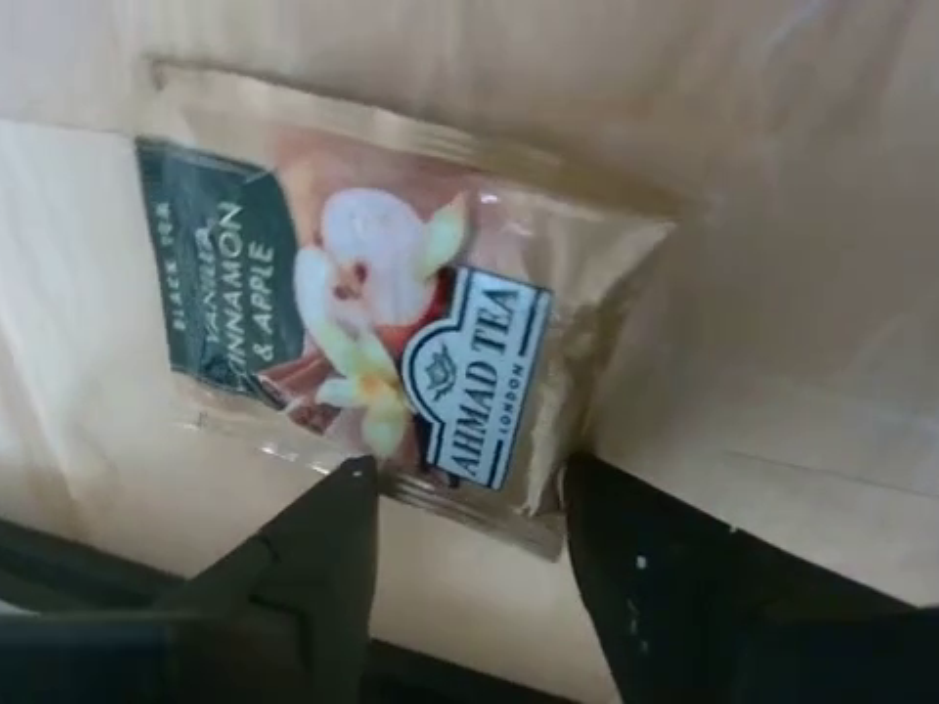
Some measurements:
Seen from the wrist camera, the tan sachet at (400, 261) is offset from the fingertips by 1.1 centimetres left.
